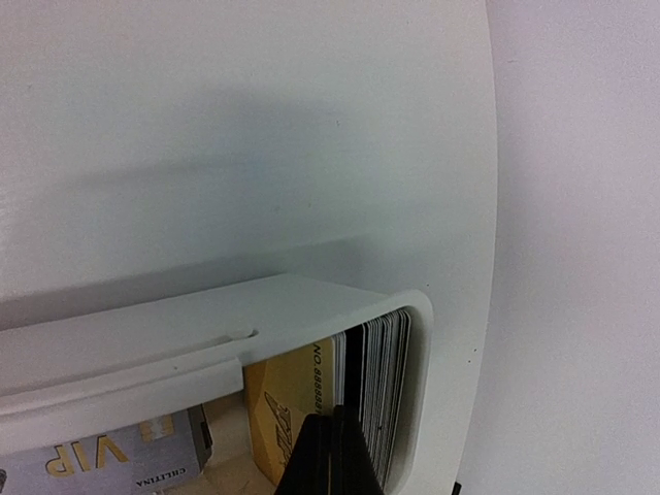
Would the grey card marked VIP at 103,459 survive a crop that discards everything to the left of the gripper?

No.

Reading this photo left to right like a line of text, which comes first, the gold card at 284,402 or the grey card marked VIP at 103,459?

The grey card marked VIP.

